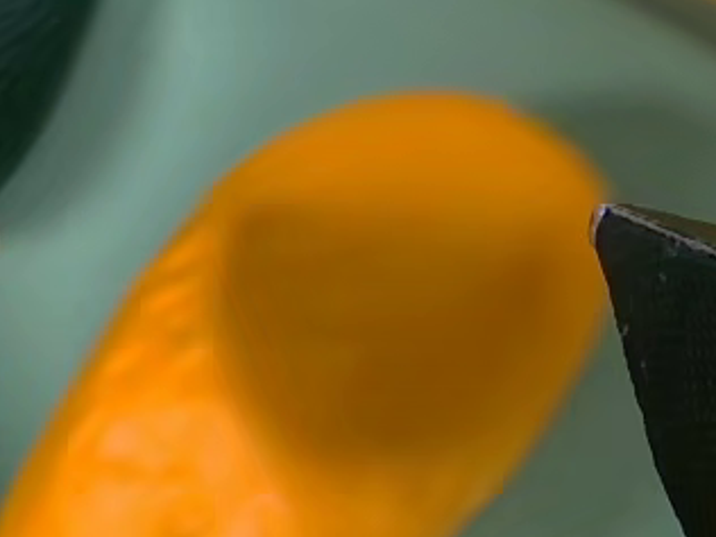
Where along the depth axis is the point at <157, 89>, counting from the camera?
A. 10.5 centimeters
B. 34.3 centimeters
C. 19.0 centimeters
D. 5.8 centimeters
C. 19.0 centimeters
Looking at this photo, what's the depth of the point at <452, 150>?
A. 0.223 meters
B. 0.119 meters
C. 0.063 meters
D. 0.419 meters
B. 0.119 meters
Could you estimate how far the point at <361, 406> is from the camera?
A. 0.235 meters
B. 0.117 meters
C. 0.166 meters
B. 0.117 meters
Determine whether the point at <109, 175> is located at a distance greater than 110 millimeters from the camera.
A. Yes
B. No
A. Yes
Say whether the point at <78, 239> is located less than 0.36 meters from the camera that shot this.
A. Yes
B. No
A. Yes
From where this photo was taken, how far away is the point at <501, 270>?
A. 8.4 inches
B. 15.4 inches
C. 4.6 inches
C. 4.6 inches
